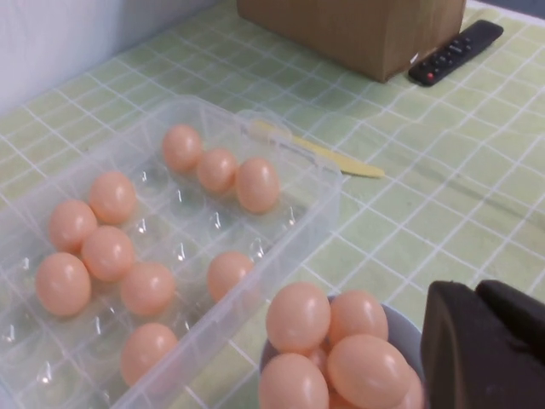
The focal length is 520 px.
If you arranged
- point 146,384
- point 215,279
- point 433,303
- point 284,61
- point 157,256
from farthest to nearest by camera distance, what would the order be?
point 284,61 → point 157,256 → point 215,279 → point 146,384 → point 433,303

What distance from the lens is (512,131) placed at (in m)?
0.558

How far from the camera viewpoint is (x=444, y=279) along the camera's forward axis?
433 millimetres

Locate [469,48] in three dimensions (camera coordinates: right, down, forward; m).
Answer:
(0.248, -0.205, 0.662)

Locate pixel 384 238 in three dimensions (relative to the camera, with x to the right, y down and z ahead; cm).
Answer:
(10.0, 2.6, 47.1)

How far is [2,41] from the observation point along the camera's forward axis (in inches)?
24.50

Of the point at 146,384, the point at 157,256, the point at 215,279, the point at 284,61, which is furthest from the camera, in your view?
the point at 284,61

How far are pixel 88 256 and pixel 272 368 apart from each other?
0.208 meters

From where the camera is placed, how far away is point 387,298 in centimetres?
42.5

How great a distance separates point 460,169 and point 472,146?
0.039m

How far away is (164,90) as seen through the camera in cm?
68.5

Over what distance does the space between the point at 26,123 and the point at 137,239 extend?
285mm

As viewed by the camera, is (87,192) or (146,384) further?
(87,192)

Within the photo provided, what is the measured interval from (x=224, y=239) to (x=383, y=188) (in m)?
0.166

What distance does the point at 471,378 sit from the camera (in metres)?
0.073

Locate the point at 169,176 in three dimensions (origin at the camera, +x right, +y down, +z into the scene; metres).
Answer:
(-0.111, -0.035, 0.550)

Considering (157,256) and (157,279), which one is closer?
(157,279)

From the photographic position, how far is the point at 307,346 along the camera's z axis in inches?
12.99

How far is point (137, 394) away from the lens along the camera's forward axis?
1.084 feet

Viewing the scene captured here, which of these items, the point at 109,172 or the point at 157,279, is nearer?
the point at 157,279

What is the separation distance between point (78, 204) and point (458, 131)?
398 millimetres

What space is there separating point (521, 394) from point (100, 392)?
0.381 meters

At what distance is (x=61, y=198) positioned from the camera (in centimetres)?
50.7
